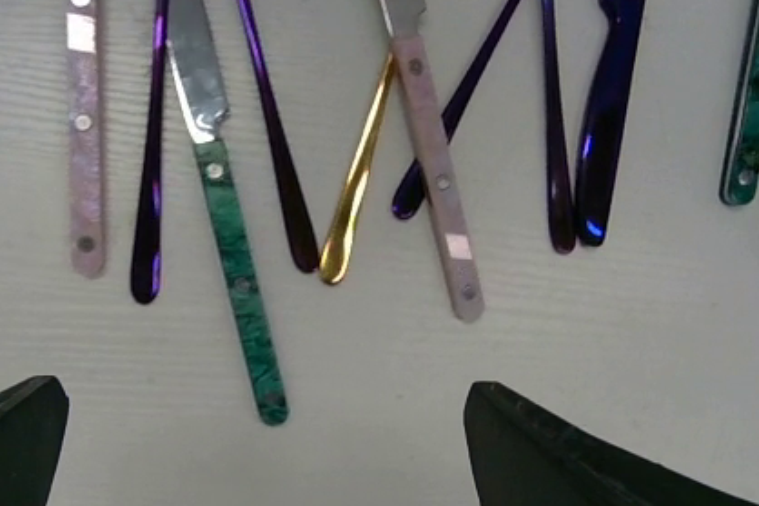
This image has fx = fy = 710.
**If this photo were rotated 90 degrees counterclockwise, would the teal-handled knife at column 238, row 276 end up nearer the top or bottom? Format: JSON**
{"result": "bottom"}

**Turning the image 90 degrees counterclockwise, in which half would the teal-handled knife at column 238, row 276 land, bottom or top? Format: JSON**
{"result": "bottom"}

